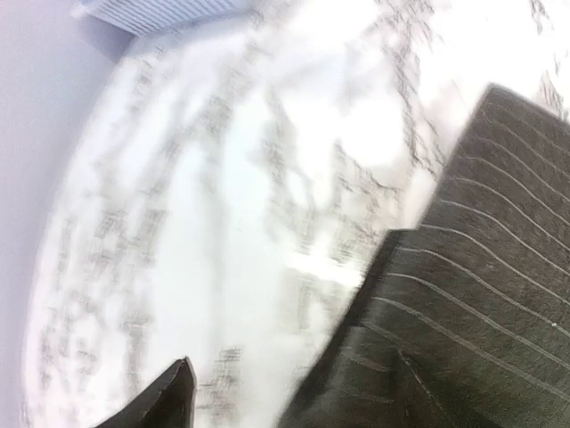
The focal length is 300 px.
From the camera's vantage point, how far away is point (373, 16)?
0.21m

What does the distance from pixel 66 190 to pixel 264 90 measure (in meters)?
0.28

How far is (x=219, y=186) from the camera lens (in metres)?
0.22

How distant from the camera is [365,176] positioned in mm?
185

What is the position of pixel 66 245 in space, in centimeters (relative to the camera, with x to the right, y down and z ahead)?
(-26.1, 3.0, 28.2)

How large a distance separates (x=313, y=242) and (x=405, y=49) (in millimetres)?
166

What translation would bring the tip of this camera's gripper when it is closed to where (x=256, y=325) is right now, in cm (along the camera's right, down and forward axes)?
(-2.3, 1.5, 9.1)

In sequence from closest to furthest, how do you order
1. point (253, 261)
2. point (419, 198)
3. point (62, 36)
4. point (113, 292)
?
point (419, 198), point (253, 261), point (113, 292), point (62, 36)

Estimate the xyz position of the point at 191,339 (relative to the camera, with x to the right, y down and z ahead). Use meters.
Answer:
(-0.071, 0.086, 0.198)

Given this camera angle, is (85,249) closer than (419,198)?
No

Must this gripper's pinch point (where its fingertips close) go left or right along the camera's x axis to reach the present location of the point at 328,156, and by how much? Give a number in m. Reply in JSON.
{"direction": "right", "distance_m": 0.024}

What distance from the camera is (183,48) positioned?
0.957 ft

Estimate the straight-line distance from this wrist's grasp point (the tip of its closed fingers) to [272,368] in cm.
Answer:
9.1

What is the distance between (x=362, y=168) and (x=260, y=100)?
10.4 cm

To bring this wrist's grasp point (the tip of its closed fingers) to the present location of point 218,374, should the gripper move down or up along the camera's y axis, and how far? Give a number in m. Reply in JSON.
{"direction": "down", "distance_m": 0.053}

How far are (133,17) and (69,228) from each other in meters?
0.26

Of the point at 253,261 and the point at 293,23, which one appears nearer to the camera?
the point at 253,261

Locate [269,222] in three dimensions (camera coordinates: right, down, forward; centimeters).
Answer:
(-1.4, 0.2, 19.9)

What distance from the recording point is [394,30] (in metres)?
0.20

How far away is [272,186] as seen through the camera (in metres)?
0.20

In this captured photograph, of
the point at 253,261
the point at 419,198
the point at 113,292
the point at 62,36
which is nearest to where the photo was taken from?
the point at 419,198

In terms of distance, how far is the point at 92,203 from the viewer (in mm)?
278

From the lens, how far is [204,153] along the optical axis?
23.5cm

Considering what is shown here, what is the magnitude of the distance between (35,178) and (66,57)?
0.17 meters

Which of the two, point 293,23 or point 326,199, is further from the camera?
point 293,23

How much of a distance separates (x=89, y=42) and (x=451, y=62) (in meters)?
0.43

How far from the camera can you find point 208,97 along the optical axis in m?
0.25
